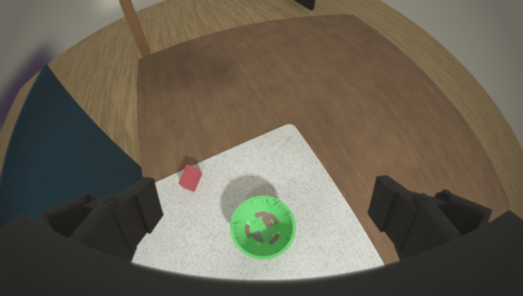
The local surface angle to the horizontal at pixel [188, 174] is 0 deg.
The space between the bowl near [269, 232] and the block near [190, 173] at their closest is 9.3 centimeters.
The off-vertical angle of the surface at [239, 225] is 30 deg.
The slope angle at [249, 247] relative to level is 61 deg.
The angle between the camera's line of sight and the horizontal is 61 deg.
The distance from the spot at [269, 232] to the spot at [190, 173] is 16.7 centimeters.
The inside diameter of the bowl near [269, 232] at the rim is 8.6 centimeters.
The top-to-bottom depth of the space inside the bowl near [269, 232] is 3.7 centimeters.
